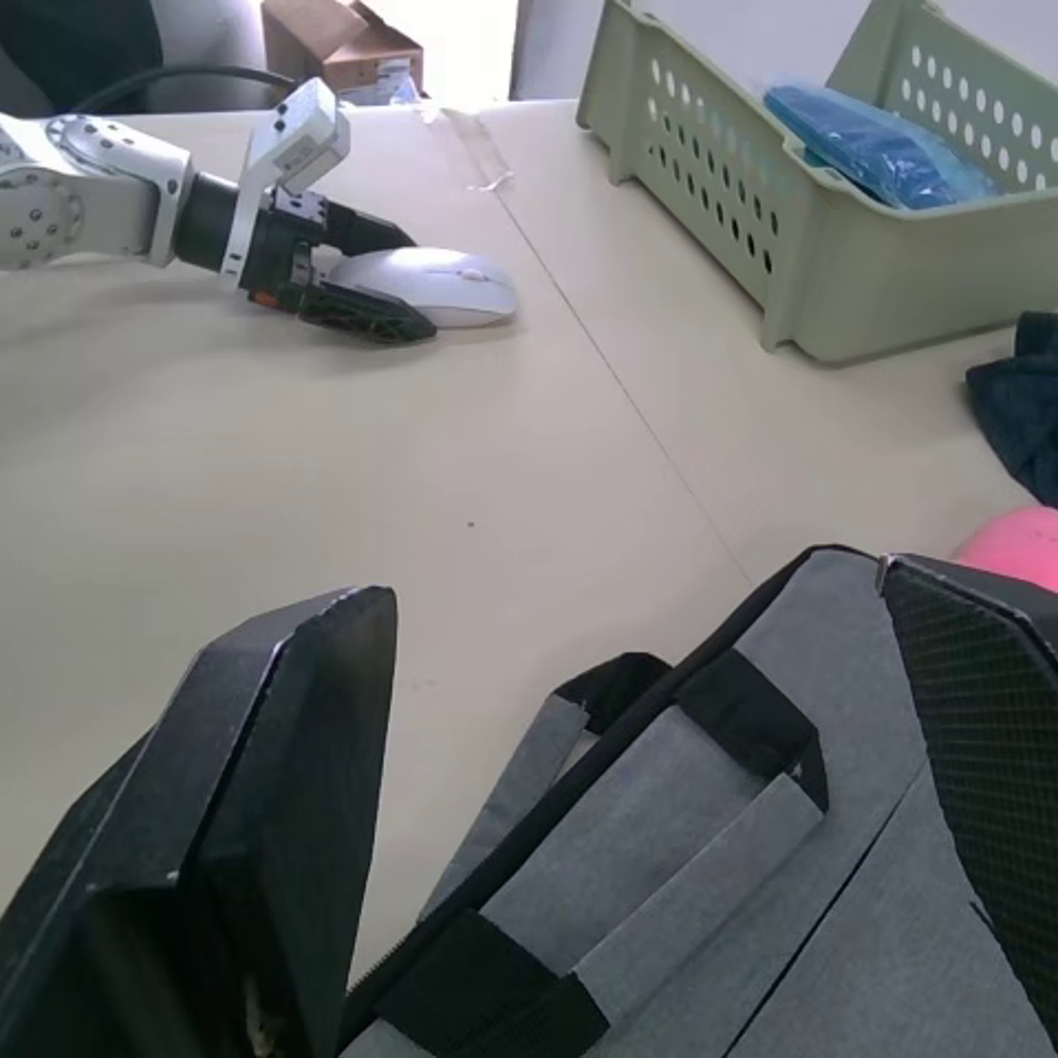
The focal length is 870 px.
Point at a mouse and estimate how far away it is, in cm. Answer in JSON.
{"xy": [455, 287], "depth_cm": 49.5}
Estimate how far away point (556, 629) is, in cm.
37.9
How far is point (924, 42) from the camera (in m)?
0.66
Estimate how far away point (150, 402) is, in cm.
42.4
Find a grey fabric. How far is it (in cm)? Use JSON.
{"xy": [900, 975], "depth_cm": 25.8}
